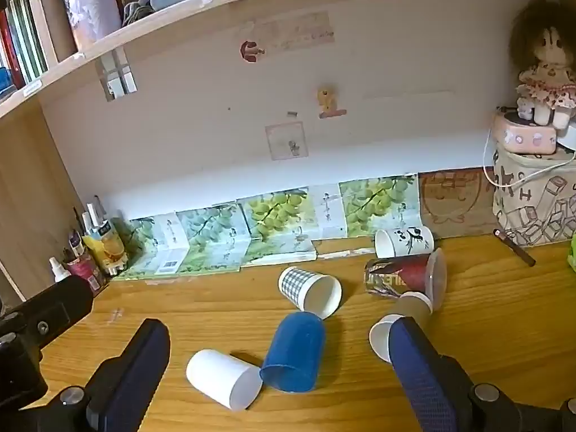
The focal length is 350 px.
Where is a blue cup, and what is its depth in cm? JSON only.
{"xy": [295, 349], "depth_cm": 40.6}
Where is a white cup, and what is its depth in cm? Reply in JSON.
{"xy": [233, 382], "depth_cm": 38.3}
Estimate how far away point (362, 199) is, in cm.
67.1
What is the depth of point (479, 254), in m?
0.534
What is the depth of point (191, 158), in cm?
67.9
